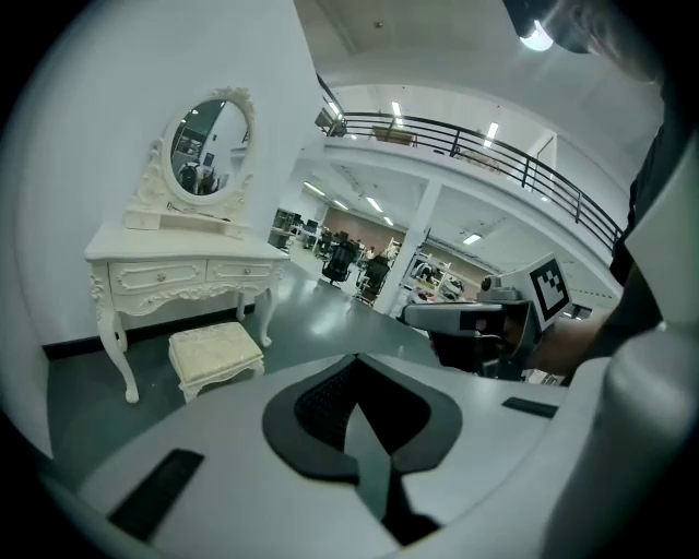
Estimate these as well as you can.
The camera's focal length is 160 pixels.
**Distance between the stool at x=214, y=351 and point x=336, y=325 please
[cm] A rough figure will do. Tell me briefly.**
About 150 centimetres, straight-line.

**Estimate the camera's range to the stool at x=214, y=351. [cm] A rough figure will do. Answer in a sentence.**
The stool at x=214, y=351 sits about 53 centimetres away.

**If I'm looking through this camera, how far away is point x=223, y=306 (cm)? A rough figure will do. Tell me briefly.**
Approximately 116 centimetres.

**How far is point x=209, y=280 from me, looking through this camera (cm)? A rough figure will do. Tell me briefly.**
Roughly 62 centimetres.

**closer one? point x=230, y=266 / point x=476, y=174
Answer in a sentence.**
That would be point x=230, y=266.

**I'd like to know which is nearer the camera: point x=336, y=325 or point x=269, y=264. Answer in a sentence.**
The nearer one is point x=269, y=264.

